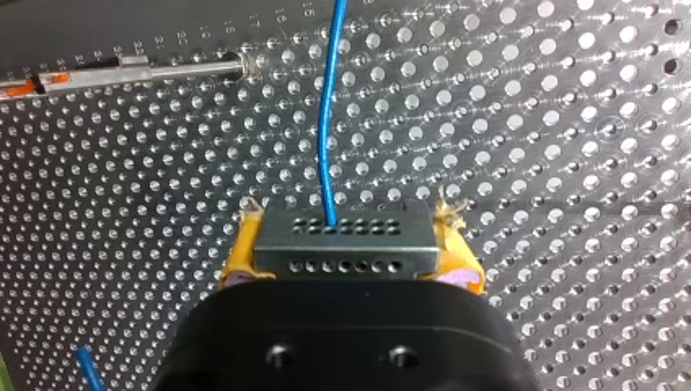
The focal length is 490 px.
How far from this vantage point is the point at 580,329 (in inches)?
12.52

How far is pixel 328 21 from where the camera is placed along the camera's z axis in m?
0.31

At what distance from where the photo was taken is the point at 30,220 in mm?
463

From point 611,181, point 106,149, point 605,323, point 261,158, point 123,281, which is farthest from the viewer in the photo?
point 123,281

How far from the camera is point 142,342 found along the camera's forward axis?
1.519ft

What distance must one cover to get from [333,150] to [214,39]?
11.4 centimetres

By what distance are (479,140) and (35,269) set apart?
17.38 inches

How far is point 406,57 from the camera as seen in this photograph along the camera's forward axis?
0.991ft

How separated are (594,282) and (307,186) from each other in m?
0.20

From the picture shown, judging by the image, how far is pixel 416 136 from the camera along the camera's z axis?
1.038ft

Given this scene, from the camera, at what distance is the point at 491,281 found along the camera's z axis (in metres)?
0.33

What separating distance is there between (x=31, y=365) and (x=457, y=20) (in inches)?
22.02

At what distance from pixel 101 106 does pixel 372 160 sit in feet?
0.74

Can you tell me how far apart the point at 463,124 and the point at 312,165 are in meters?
0.11

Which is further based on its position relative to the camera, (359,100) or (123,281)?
(123,281)

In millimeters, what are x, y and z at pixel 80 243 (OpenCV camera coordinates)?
(-241, 39, 449)

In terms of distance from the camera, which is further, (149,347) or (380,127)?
(149,347)

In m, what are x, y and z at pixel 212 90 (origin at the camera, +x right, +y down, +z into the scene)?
(-0.095, -0.080, 0.354)

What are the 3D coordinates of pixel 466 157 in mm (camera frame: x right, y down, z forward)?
(77, -27, 308)

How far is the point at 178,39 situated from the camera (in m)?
0.35

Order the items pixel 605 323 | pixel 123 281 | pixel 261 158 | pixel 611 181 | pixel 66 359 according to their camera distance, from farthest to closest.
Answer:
pixel 66 359, pixel 123 281, pixel 261 158, pixel 605 323, pixel 611 181

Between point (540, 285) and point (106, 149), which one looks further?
point (106, 149)

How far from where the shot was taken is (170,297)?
432 millimetres
